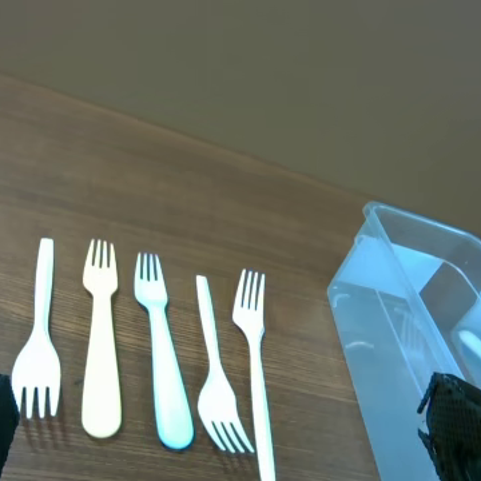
To point right at the white utensil handle at (99, 401), I need to shift 7 centimeters to the left and 12 centimeters down.
The white plastic fork at (247, 311) is positioned to the gripper's right.
The approach depth from the fingertips to the white plastic fork at (247, 311) is about 23 centimeters.
